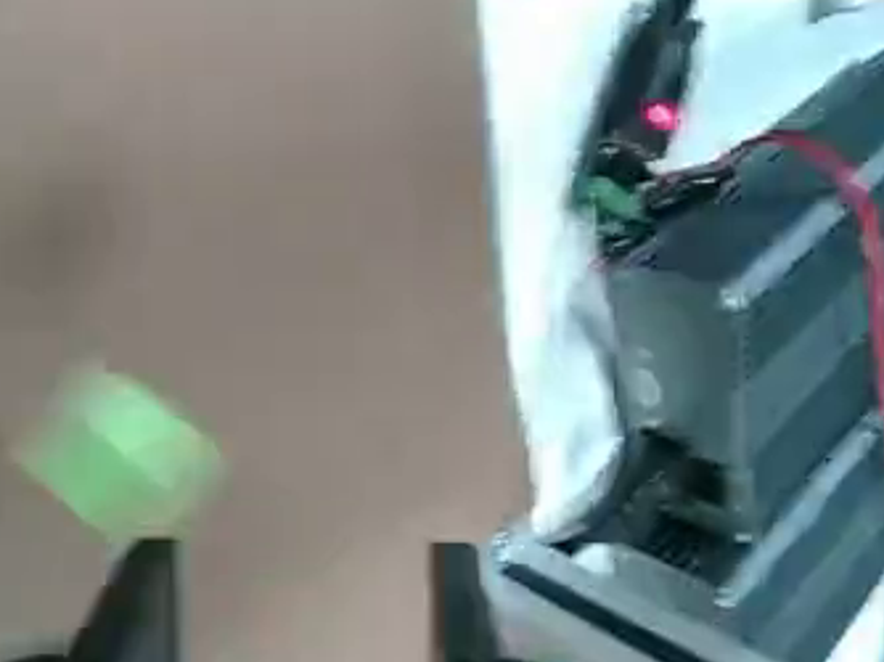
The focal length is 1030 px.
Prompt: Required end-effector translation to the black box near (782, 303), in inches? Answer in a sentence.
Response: The move is 6.0 inches right, 0.4 inches up and 8.3 inches forward.

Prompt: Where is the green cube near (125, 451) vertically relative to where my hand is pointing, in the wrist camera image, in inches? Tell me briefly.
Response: Just 0.9 inches up.

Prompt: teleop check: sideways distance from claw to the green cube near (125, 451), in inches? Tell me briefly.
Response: 1.0 inches left, approximately.

